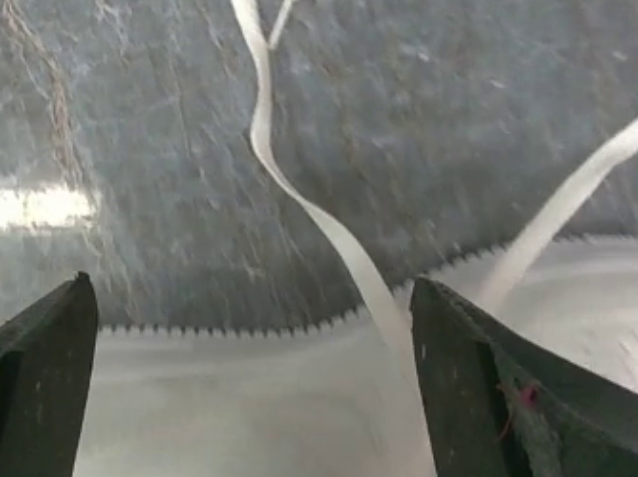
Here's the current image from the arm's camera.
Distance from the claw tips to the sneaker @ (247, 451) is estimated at 0.054 m.
